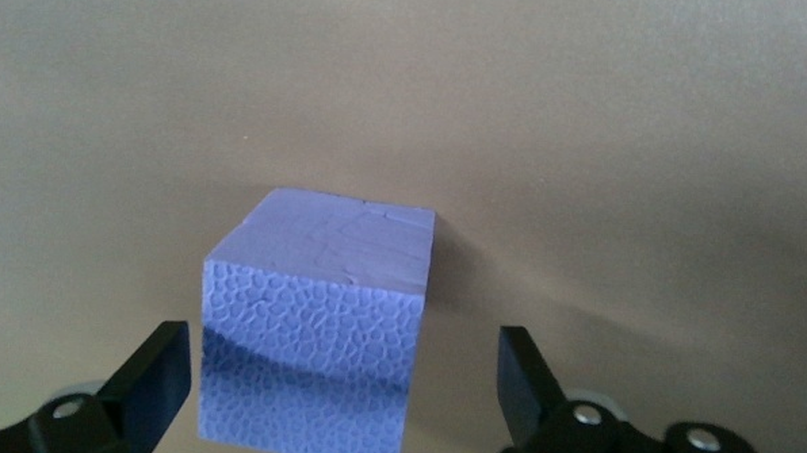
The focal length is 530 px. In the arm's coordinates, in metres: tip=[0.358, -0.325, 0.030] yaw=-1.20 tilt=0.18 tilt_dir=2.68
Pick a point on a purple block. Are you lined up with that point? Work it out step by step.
Purple block: pixel (317, 342)
Spot straight below the gripper: (345, 351)
Error right in the image ≈ -0.002 m
Error up in the image ≈ 0.018 m
Image right, in the arm's axes = (cos(yaw), sin(yaw)) = (cos(-1.20), sin(-1.20)) = (0.362, -0.932)
Image up, in the arm's axes = (-sin(yaw), cos(yaw)) = (0.932, 0.362)
Move = error right × image right + error up × image up = -0.002 × (0.362, -0.932) + 0.018 × (0.932, 0.362) = (0.016, 0.008) m
Goal = tip + move = (0.358, -0.325) + (0.016, 0.008) = (0.374, -0.317) m
Distance to move = √(0.016² + 0.008²) = 0.018 m
Lined up (within 0.02 m)? 0.018 < 0.02, so yes
